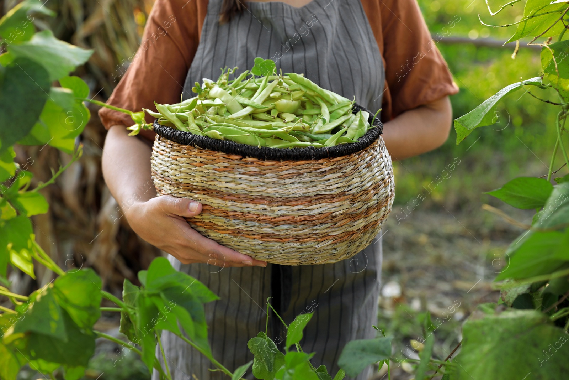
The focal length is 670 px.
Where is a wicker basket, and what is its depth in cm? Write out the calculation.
Position in the image: (280, 193)
Opposite edges: (152, 174), (391, 207)
Span in the image = sqrt((391 - 152)^2 + (207 - 174)^2) = 241 px
Physical span: about 30.3 cm
Distance = focal length * physical span / span in the image = 670 * 30.3 / 241 = 84.2 cm
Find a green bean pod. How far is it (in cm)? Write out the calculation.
Position in the image: (313, 87)
Opposite edges: (288, 73), (337, 102)
Span in the image = sqrt((337 - 288)^2 + (102 - 73)^2) = 57 px
Physical span: about 8.1 cm
Distance = focal length * physical span / span in the image = 670 * 8.1 / 57 = 95.2 cm
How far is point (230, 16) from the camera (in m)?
1.136
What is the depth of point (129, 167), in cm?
109.2
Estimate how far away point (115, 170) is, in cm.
110.3
